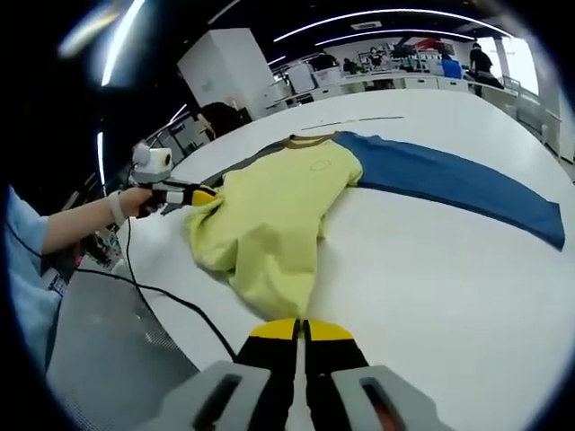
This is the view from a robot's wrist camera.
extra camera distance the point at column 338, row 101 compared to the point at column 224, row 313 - 0.556 metres
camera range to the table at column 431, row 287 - 0.108 metres
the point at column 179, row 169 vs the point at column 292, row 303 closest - the point at column 292, row 303
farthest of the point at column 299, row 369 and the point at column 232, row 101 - the point at column 232, row 101
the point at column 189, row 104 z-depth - 2.459 metres
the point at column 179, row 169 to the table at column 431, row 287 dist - 1.422 metres
